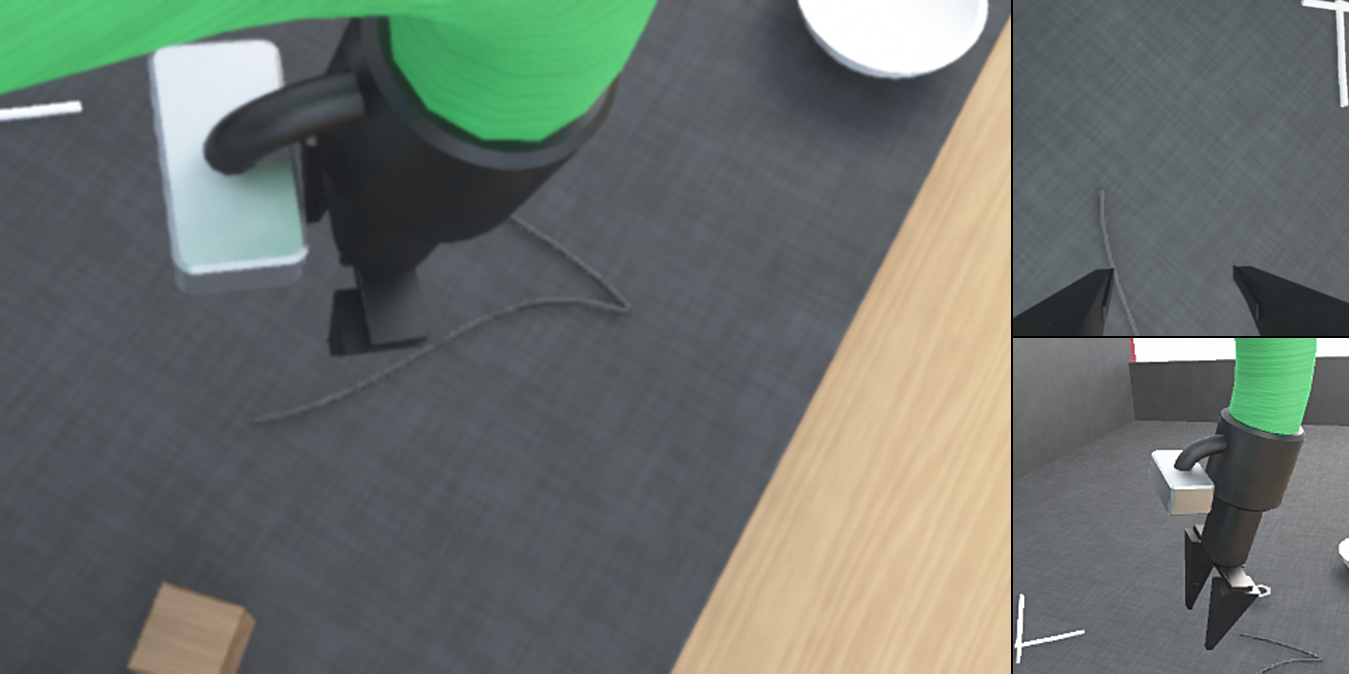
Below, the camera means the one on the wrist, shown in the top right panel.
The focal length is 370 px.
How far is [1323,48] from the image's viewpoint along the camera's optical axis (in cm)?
29.5

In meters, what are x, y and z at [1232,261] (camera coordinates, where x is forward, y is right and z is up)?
(0.249, 0.033, -0.061)

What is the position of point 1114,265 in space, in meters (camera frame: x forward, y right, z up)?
(0.225, -0.041, -0.059)

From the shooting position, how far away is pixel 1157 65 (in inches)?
10.11

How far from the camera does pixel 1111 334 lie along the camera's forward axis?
0.221 meters

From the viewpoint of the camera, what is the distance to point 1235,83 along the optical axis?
270 millimetres

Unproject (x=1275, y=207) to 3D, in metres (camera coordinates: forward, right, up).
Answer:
(0.263, 0.064, -0.027)

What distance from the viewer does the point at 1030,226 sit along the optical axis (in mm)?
218

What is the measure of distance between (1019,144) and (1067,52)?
6.9cm

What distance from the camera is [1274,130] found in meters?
0.273

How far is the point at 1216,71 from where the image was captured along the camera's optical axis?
0.268 metres

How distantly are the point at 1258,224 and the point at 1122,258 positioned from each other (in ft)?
0.306

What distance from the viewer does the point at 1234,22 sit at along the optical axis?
0.913 feet

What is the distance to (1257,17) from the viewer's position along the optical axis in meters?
0.284
